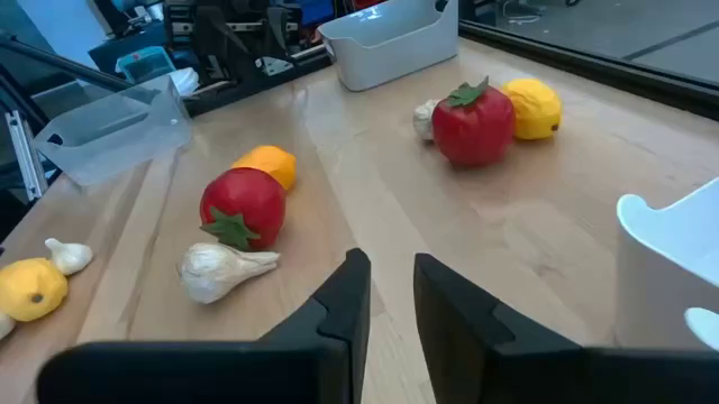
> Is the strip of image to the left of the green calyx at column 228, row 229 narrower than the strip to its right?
yes
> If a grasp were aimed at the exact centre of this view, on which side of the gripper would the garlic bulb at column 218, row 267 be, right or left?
left
